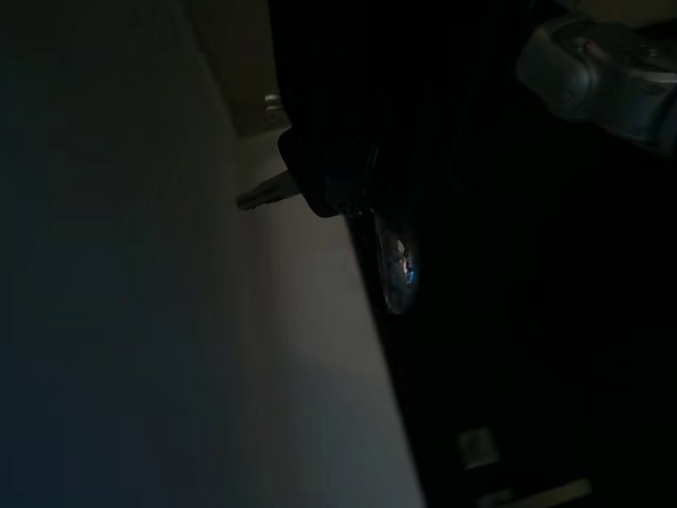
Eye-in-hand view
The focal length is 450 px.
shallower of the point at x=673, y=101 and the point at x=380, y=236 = the point at x=380, y=236
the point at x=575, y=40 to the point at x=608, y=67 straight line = 54 mm
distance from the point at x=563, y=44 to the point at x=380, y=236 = 315 mm
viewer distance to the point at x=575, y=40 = 325 mm
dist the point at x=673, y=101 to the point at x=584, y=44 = 80 mm
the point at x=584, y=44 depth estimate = 314 mm
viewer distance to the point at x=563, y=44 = 325 mm
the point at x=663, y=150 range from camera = 281 mm
